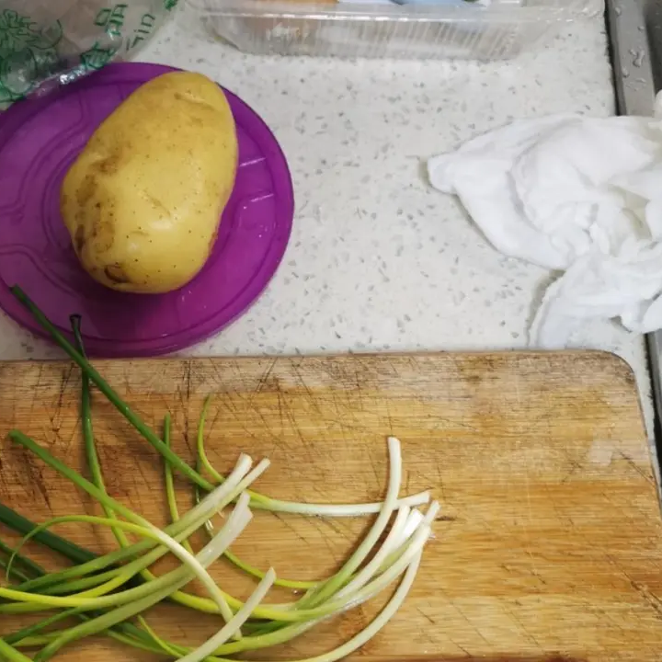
**How far away does the potato at (153, 186) sit from the point where this was shot?**
~486mm

**the potato at (153, 186) how wide**
~68mm

**Can you estimate how long the potato at (153, 186) is?**
~102mm

**I'd like the distance from the camera to the purple lid rim at (98, 344).**
~531mm

